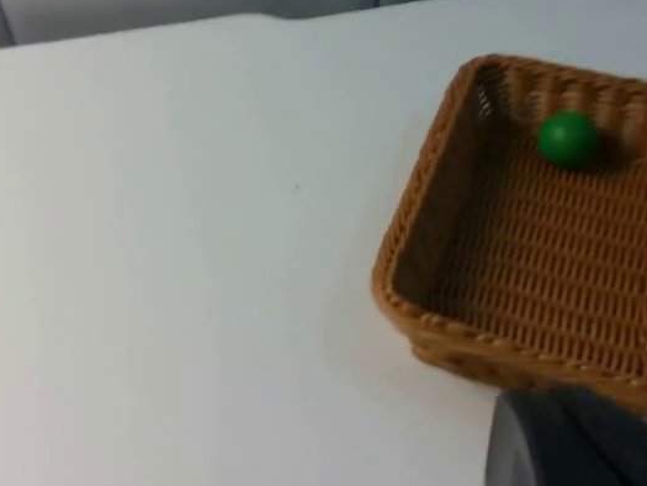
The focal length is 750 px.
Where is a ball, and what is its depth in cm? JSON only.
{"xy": [568, 140], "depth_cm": 58.0}
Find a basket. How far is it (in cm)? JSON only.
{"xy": [483, 347], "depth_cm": 43.3}
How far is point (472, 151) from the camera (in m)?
0.59
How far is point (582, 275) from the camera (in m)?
0.52
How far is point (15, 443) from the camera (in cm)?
46.0
